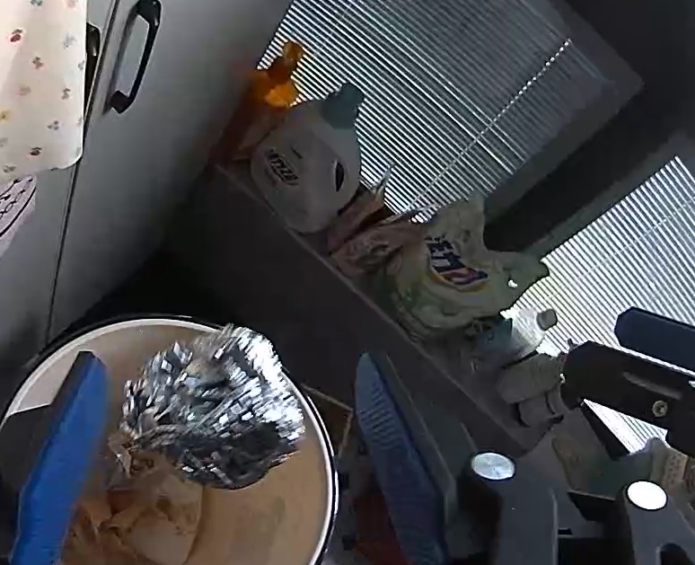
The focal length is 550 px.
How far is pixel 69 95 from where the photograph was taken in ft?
0.898

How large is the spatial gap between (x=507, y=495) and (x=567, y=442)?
39.58 inches

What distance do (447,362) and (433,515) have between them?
0.874 meters

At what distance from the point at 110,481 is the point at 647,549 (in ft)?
1.709

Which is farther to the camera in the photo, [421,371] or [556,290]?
[421,371]

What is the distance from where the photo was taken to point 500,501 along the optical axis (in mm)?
89

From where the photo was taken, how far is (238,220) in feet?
3.052

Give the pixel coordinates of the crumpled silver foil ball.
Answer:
(216, 420)

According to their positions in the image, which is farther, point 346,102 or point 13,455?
point 346,102

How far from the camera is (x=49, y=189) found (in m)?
0.438

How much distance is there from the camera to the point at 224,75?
2.012 ft

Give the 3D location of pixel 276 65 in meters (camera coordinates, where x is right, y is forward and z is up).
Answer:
(-0.095, 0.746, 0.311)

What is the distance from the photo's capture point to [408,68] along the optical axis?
2.510ft

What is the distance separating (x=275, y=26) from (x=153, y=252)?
0.561 meters

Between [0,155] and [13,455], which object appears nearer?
[13,455]

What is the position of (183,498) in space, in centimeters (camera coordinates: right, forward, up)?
(-16.6, 54.7, -23.8)

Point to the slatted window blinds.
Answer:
(445, 70)

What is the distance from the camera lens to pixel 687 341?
0.210 metres

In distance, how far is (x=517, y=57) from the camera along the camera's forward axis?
68.5 cm
